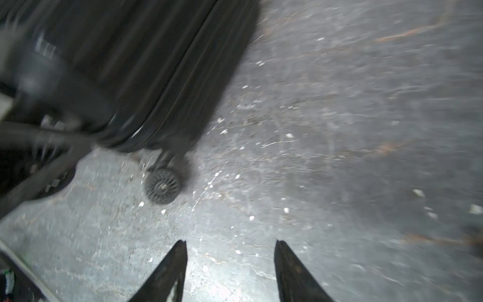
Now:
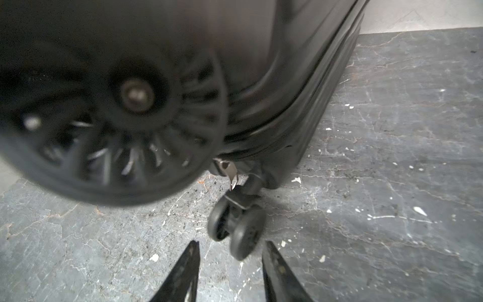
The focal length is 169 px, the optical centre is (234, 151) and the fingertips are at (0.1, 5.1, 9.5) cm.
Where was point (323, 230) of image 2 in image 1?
[238, 161]
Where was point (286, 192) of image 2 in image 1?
[217, 141]
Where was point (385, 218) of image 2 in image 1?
[271, 144]
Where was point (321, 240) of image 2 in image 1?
[237, 167]
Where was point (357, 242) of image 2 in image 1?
[256, 162]
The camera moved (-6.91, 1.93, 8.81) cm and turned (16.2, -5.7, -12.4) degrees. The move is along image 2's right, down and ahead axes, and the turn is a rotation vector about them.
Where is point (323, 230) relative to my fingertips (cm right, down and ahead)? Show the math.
Same point in image 1: (238, 161)
Lens distortion: small
Corrected for the turn = (238, 161) rotated by (-16.2, 5.7, 12.4) degrees = (248, 214)
Disparity in x = 248 - 323 = -75 px
Pixels from centre = 248 - 234 = 14 px
Depth = (focal length · move right - pixels from centre · move ahead) / disparity = (169 · (-6.91) - 14 · 8.81) / (-75) = (-1167.79 - 123.34) / (-75) = -1291.13 / (-75) = 17.2 cm
Right of the camera ≈ 9.1 cm
Down from the camera ≈ 7.6 cm
From the fingertips = (right, down, depth) - fingertips = (9.1, 7.6, 17.2) - (0.1, 5.1, 9.5) = (9.0, 2.5, 7.7) cm
Between the fingers? no
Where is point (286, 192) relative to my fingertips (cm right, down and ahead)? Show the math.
Same point in image 1: (217, 141)
Lens distortion: small
Corrected for the turn = (217, 141) rotated by (-16.2, 5.7, 12.4) degrees = (231, 187)
Disparity in x = 231 - 286 = -55 px
Pixels from centre = 231 - 234 = -3 px
Depth = (focal length · move right - pixels from centre · move ahead) / disparity = (169 · (-6.91) - (-3) · 8.81) / (-55) = (-1167.79 - (-26.43)) / (-55) = -1141.36 / (-55) = 20.8 cm
Right of the camera ≈ 6.4 cm
Down from the camera ≈ 4.7 cm
From the fingertips = (right, down, depth) - fingertips = (6.4, 4.7, 20.8) - (0.1, 5.1, 9.5) = (6.3, -0.4, 11.3) cm
Between the fingers? no
